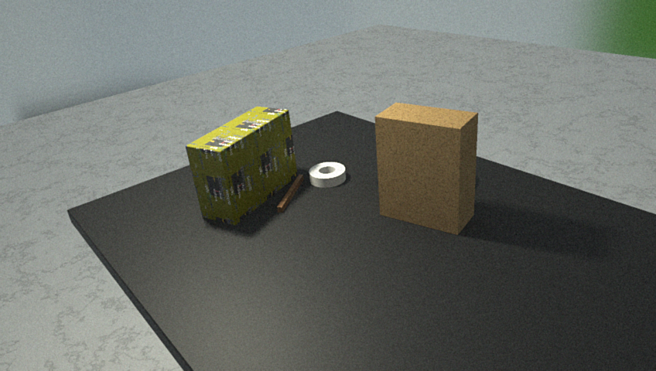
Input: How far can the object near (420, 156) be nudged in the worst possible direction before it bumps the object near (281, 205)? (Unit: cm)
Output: 16.5
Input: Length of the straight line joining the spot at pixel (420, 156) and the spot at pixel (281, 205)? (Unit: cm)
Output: 25.9
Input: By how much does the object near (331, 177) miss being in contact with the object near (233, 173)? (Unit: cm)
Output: 3.0
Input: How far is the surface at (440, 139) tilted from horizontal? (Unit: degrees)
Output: 90
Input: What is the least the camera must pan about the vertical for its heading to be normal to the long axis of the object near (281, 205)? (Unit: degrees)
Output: 75
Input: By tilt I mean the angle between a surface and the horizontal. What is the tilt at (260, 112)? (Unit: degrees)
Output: 0
